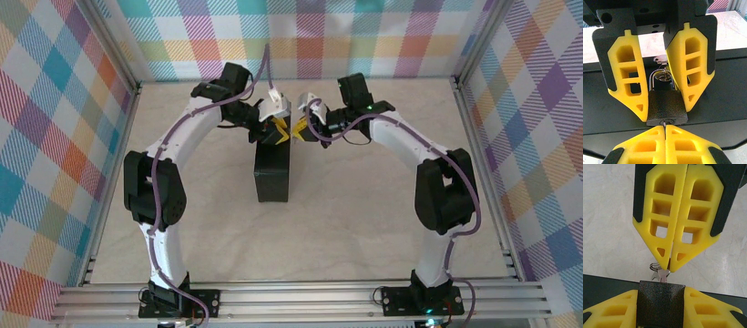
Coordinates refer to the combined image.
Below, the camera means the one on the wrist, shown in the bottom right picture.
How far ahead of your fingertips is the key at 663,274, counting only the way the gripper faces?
1.0 cm
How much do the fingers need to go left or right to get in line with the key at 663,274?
0.3 cm to the right
